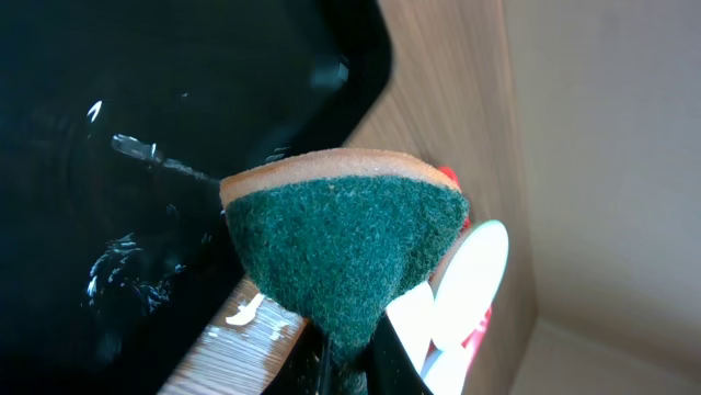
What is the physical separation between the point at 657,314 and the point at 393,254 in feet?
3.123

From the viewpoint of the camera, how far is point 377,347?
7.0cm

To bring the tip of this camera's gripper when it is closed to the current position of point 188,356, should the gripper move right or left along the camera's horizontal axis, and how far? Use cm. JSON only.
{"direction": "left", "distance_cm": 7.4}

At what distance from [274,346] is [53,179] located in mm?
179

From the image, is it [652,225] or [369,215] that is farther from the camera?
[652,225]

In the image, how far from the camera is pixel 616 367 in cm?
95.7

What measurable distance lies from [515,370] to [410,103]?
0.919 metres

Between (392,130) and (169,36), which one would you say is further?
(392,130)

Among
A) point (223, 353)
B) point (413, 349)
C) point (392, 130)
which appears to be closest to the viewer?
point (223, 353)

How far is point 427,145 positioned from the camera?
0.365 m

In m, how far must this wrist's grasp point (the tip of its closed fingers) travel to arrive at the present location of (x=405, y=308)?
0.314

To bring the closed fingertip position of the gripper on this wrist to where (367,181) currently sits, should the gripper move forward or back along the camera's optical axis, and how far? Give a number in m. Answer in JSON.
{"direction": "back", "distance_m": 0.021}

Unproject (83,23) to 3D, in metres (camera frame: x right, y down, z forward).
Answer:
(-0.108, -0.071, 0.142)

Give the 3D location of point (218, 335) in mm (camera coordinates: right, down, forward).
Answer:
(-84, 86, 225)

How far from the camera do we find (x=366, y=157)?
78 mm

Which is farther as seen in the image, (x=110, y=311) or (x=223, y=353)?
(x=223, y=353)

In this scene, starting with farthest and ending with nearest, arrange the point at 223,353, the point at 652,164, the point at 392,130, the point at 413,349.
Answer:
the point at 652,164 > the point at 413,349 > the point at 392,130 > the point at 223,353

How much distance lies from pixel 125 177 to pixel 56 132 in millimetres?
31

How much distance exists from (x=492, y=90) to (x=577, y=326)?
2.880 ft

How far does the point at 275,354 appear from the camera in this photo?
266mm

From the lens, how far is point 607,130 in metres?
0.478

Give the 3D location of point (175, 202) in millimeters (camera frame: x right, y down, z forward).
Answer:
(-91, 2, 184)

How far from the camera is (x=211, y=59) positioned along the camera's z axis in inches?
7.16

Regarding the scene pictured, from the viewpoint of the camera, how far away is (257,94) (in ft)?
0.674

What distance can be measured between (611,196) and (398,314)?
430 millimetres

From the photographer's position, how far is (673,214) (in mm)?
526

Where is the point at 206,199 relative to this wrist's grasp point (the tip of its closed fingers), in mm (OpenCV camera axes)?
(-79, -34, 101)
